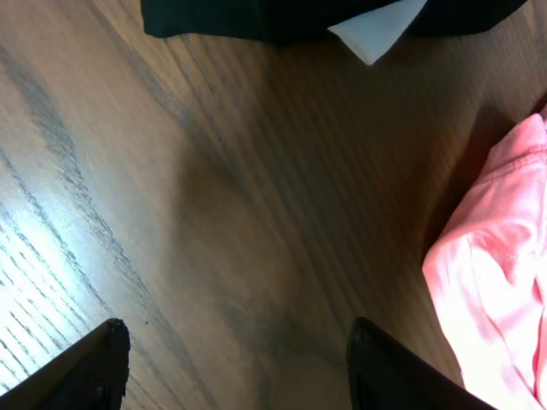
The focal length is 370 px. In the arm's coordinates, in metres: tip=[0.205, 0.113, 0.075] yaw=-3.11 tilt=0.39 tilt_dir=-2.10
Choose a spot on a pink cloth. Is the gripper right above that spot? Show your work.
Pink cloth: pixel (507, 267)
Going straight down, the gripper lands at: (189, 252)
Gap right in the picture: about 0.161 m
Gap up in the picture: about -0.007 m
Picture right, in the arm's axes = (cos(yaw), sin(yaw)) = (cos(-3.11), sin(-3.11)) = (-1.000, -0.032)
Picture up, in the arm's axes = (-sin(yaw), cos(yaw)) = (0.032, -1.000)
Move = gap right * picture right + gap up * picture up = 0.161 * (-1.000, -0.032) + (-0.007) * (0.032, -1.000) = (-0.161, 0.002) m
Goal = tip + move = (0.205, 0.113) + (-0.161, 0.002) = (0.044, 0.115) m
Length of the move = sqrt((-0.161)^2 + 0.002^2) = 0.161 m
Lined up (within 0.02 m)? 0.161 >= 0.02, so no
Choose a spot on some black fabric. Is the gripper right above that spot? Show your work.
Black fabric: pixel (290, 24)
Going straight down, the gripper lands at: (189, 252)
Gap right in the picture: about 0.025 m
Gap up in the picture: about 0.087 m
Picture right, in the arm's axes = (cos(yaw), sin(yaw)) = (cos(-3.11), sin(-3.11)) = (-1.000, -0.032)
Picture up, in the arm's axes = (-sin(yaw), cos(yaw)) = (0.032, -1.000)
Move = gap right * picture right + gap up * picture up = 0.025 * (-1.000, -0.032) + 0.087 * (0.032, -1.000) = (-0.022, -0.088) m
Goal = tip + move = (0.205, 0.113) + (-0.022, -0.088) = (0.183, 0.025) m
Length of the move = sqrt((-0.022)^2 + (-0.088)^2) = 0.091 m
Lined up (within 0.02 m)? 0.091 >= 0.02, so no
